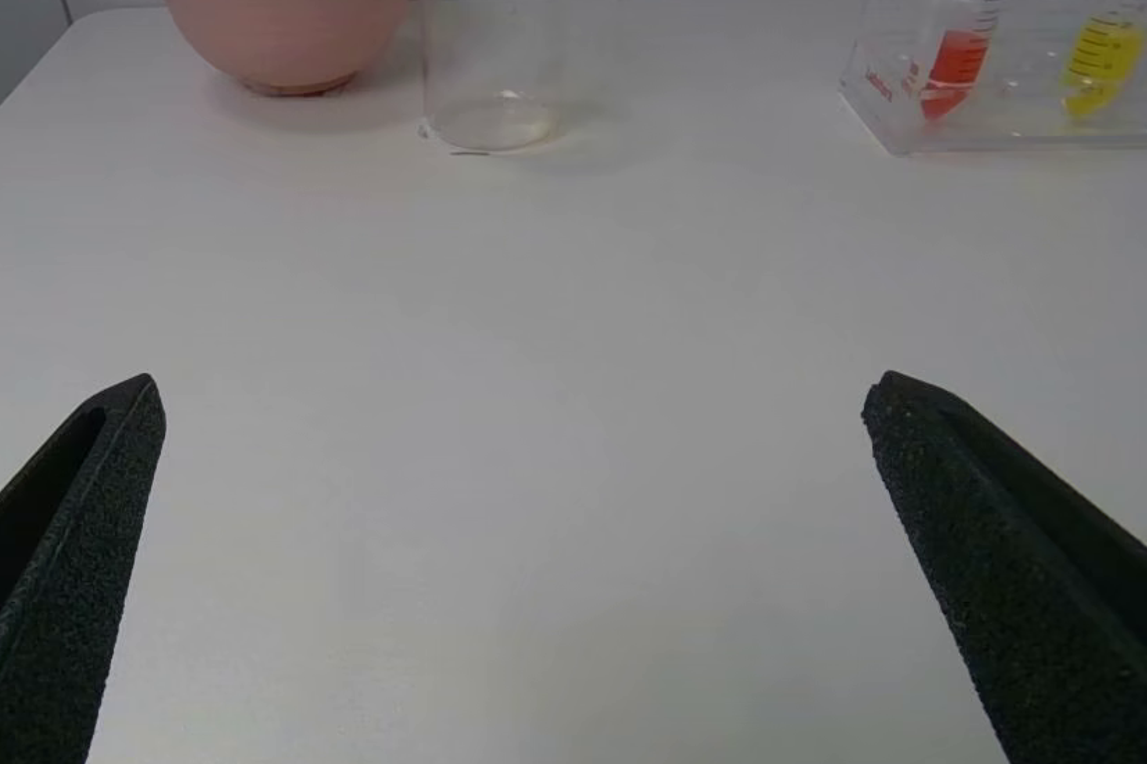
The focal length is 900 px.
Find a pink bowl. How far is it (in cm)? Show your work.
Position in the image: (289, 3)
Endpoints: (172, 15), (404, 15)
Size in the image = 404 - 172 = 232 px
Real size ≈ 12.6 cm
Depth = focal length × real size / size in the image = 900 × 12.6 / 232 = 48.9 cm
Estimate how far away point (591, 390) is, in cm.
32.7
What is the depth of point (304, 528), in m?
0.28
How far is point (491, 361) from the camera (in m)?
0.34
